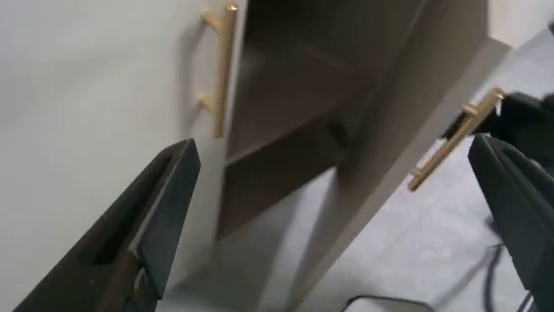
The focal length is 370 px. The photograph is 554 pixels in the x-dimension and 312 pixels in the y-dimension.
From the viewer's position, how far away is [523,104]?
0.310m

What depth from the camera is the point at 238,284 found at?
0.865 meters

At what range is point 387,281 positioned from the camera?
0.942 meters

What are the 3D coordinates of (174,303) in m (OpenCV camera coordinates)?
(-0.221, 0.320, 0.814)

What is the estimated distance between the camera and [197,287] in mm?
842

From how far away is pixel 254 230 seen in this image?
93.1 cm

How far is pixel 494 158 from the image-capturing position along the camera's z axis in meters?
0.106

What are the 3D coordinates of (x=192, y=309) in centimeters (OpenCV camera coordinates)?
(-18.3, 33.4, 81.5)

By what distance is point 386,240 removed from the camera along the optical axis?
3.288 ft

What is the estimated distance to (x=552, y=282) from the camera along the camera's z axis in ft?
0.257

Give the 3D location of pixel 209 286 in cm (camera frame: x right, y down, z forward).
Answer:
(-15.1, 29.6, 84.7)

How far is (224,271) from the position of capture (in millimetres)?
872
